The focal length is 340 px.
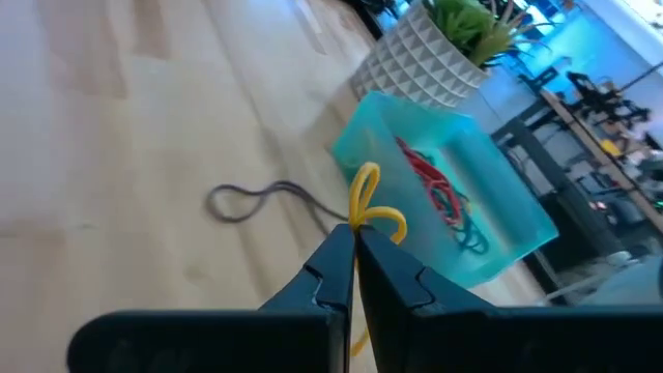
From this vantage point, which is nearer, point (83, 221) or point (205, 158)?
point (83, 221)

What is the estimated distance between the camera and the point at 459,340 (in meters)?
0.042

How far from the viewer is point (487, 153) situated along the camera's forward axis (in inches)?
18.33

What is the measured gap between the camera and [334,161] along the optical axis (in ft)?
1.077

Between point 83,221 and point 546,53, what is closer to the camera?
point 83,221

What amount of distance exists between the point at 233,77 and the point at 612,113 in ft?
12.223

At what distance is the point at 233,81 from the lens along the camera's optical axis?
30.5 centimetres

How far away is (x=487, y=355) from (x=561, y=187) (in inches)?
119.92

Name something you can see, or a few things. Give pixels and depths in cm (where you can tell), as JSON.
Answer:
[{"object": "yellow band", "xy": [365, 205]}, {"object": "bin", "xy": [456, 197], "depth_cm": 35.1}]

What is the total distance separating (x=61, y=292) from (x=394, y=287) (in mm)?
156

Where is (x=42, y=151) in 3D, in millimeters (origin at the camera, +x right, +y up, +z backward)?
(-150, 17, -175)

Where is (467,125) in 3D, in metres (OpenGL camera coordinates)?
(0.193, 0.083, -0.474)

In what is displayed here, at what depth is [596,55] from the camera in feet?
11.748

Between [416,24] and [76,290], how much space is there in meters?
0.377

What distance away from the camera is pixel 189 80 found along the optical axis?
0.889ft

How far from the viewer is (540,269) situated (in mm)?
464

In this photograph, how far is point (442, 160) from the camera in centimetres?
49.1

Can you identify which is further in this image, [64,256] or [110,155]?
[110,155]
